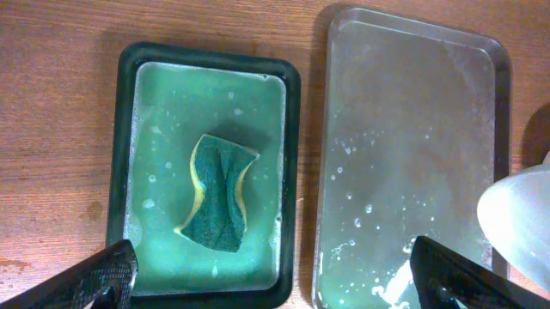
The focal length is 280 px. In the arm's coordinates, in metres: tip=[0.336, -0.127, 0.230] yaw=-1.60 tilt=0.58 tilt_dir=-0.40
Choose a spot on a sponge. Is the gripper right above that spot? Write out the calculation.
Sponge: pixel (218, 193)
Going straight down, the gripper lands at: (230, 201)
Offset right in the image ≈ -0.012 m
Offset up in the image ≈ 0.009 m
Image right, in the arm's axes = (cos(yaw), sin(yaw)) = (cos(-1.60), sin(-1.60)) = (-0.029, -1.000)
Image up, in the arm's axes = (-sin(yaw), cos(yaw)) = (1.000, -0.029)
Move = offset right × image right + offset up × image up = -0.012 × (-0.029, -1.000) + 0.009 × (1.000, -0.029) = (0.009, 0.012) m
Target = tip + move = (0.336, -0.127) + (0.009, 0.012) = (0.345, -0.115) m
Length of the move = √(0.009² + 0.012²) = 0.015 m
Lined up (within 0.02 m)? 0.015 < 0.02, so yes
